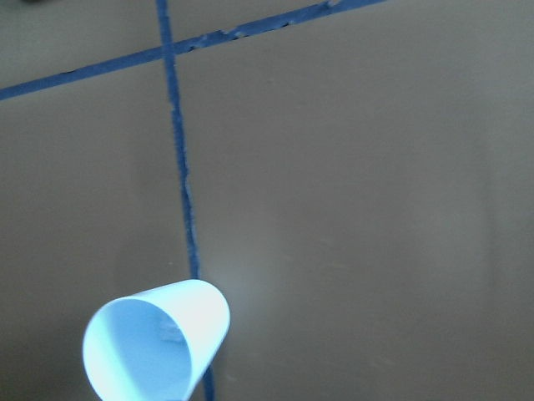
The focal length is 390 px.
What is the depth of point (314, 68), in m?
0.28
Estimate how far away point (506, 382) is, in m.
0.26
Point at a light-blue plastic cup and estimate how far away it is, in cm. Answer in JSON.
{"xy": [153, 342], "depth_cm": 28.1}
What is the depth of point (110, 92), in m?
0.32
